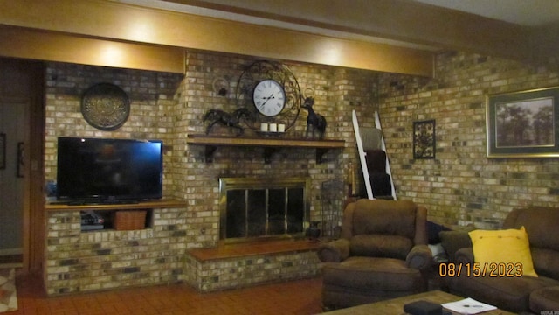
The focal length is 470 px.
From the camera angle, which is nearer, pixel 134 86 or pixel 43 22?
pixel 43 22

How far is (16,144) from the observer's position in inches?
271

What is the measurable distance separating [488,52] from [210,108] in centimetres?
293

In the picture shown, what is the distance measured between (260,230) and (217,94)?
1.71 m

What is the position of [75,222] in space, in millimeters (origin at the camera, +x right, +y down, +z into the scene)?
(-2066, 659, 4785)

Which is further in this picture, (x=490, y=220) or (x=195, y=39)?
(x=490, y=220)

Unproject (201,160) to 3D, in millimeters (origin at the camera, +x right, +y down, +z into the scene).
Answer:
(-887, 35, 5363)

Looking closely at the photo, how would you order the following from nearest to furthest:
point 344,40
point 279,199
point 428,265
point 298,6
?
point 298,6, point 428,265, point 344,40, point 279,199

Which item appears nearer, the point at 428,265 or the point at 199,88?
the point at 428,265

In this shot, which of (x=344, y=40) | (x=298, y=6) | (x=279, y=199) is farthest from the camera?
(x=279, y=199)

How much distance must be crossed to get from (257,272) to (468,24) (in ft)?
10.6

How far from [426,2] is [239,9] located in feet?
5.20

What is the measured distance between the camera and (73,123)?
5.16 m

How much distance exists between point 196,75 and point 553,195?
3814mm

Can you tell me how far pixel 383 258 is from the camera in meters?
4.30

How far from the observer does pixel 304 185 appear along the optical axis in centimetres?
599

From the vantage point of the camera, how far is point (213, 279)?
490 centimetres

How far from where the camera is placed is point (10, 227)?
6.89 metres

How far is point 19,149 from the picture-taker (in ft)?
22.3

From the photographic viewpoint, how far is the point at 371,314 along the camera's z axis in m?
2.84

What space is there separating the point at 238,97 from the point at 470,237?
116 inches

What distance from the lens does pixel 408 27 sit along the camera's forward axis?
149 inches

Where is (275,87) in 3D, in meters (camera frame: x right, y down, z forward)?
(-0.05, -0.85, 5.76)
